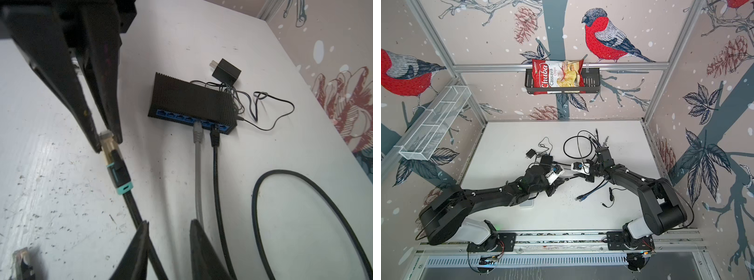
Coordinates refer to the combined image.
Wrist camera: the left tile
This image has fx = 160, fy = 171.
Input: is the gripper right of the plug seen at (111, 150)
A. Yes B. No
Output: A
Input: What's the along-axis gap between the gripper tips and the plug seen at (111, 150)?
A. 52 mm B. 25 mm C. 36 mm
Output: C
